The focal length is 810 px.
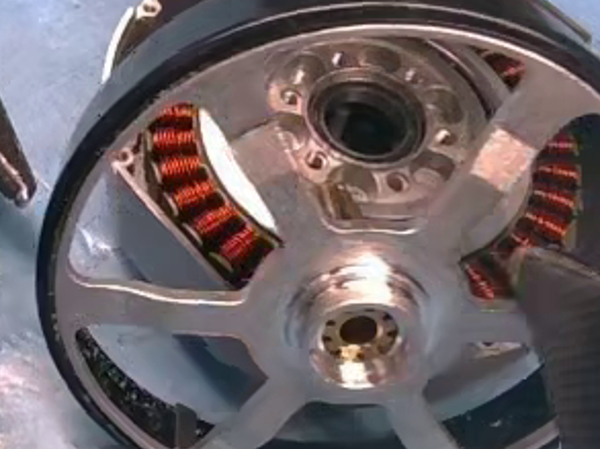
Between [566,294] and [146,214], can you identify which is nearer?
[566,294]

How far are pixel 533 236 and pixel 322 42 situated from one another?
4.8cm

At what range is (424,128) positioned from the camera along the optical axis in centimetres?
12.3

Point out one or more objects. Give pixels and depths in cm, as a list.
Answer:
- spoked rotor (363, 273): 11.1 cm

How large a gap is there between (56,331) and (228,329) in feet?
0.08

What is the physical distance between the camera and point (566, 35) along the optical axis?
0.10 m

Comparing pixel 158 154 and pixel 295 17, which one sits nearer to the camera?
pixel 295 17

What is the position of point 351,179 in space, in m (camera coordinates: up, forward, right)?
(0.007, 0.121, 0.007)

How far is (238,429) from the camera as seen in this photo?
12.5 cm

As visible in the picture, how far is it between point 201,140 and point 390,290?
42 mm

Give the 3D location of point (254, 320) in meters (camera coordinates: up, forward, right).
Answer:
(-0.014, 0.116, -0.007)

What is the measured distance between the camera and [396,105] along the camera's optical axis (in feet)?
0.41

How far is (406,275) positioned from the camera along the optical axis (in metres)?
0.11

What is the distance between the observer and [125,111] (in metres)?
0.10

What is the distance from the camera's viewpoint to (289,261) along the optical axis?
0.11 metres

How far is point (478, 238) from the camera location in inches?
4.55

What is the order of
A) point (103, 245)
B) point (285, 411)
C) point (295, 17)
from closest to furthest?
point (295, 17) → point (285, 411) → point (103, 245)
